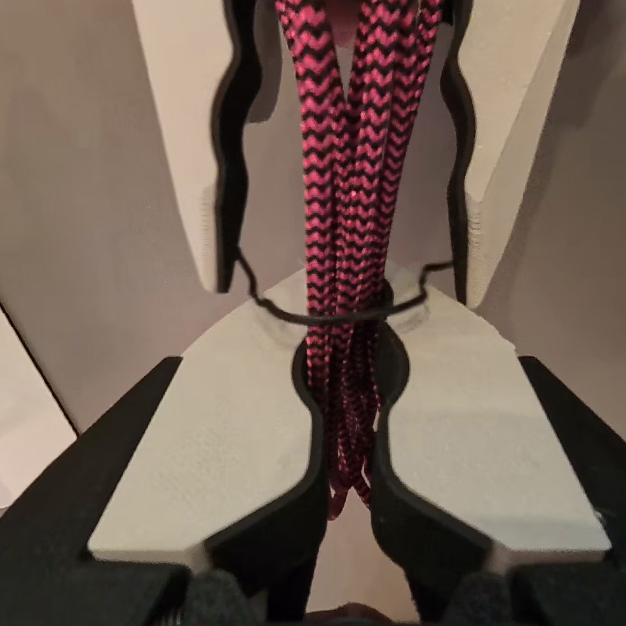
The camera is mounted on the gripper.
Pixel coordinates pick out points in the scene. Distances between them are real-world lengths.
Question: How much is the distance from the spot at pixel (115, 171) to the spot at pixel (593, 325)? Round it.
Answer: The 3D distance between the spot at pixel (115, 171) and the spot at pixel (593, 325) comes to 29 cm.

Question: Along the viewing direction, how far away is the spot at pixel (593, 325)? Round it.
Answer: From the lens, the spot at pixel (593, 325) is about 30 cm away.

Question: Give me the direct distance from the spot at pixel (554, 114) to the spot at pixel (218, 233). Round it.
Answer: The estimated distance from the spot at pixel (218, 233) to the spot at pixel (554, 114) is 23 cm.

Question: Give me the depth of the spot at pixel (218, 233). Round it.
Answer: From the viewpoint of this photo, the spot at pixel (218, 233) is 11 cm away.

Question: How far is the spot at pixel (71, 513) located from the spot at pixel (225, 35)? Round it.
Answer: The distance from the spot at pixel (71, 513) to the spot at pixel (225, 35) is 9 cm.

